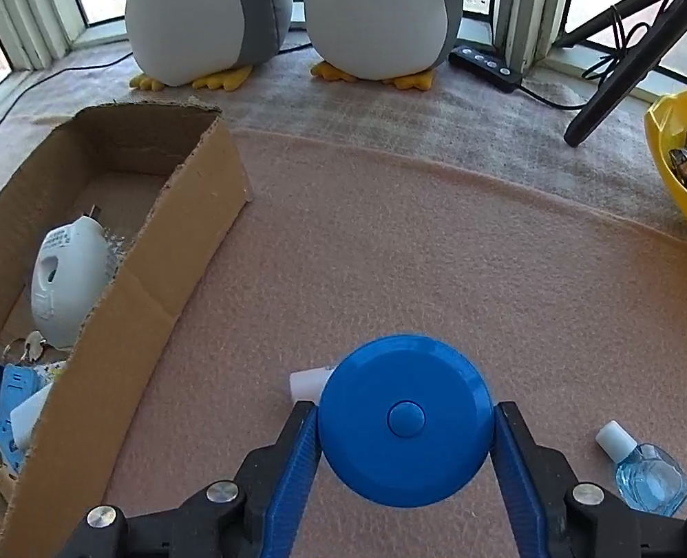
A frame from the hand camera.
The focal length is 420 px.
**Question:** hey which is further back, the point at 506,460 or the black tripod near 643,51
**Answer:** The black tripod near 643,51 is farther.

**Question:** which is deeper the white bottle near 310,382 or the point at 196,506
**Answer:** Looks like the white bottle near 310,382.

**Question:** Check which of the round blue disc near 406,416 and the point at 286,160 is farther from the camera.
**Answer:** It would be the point at 286,160.

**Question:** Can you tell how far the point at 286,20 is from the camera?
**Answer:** The depth is 340 mm.

